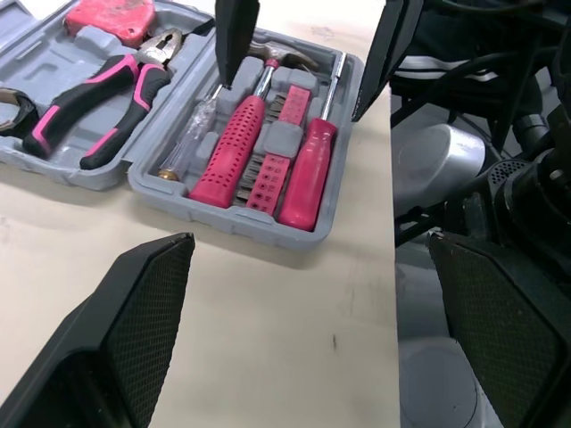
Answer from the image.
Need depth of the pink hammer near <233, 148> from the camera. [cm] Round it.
22 centimeters from the camera.
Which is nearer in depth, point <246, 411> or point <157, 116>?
Should be point <246, 411>.
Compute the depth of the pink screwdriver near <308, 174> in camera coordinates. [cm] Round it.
Roughly 21 centimeters from the viewpoint.
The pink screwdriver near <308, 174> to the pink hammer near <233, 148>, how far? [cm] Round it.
Just about 5 centimeters.
